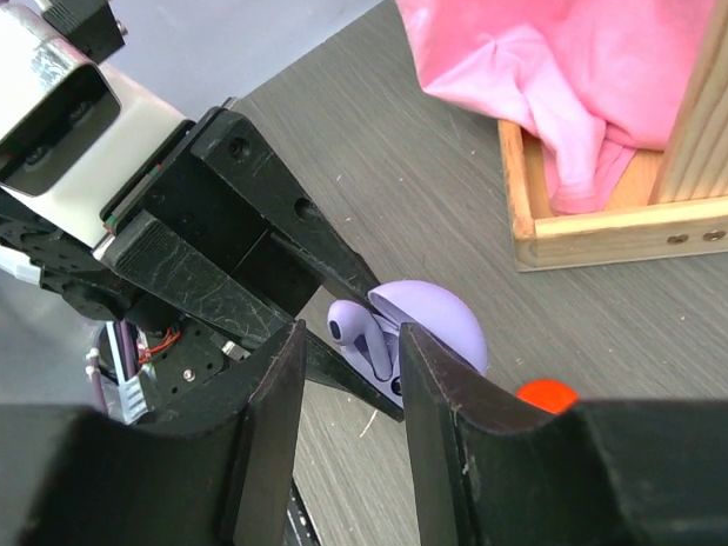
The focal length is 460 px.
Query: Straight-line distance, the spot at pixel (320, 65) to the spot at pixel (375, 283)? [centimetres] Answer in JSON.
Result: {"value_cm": 48.9}
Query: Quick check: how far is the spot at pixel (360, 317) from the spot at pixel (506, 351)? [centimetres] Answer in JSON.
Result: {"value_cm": 22.4}
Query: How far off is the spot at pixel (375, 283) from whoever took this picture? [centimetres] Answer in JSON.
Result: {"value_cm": 17.8}
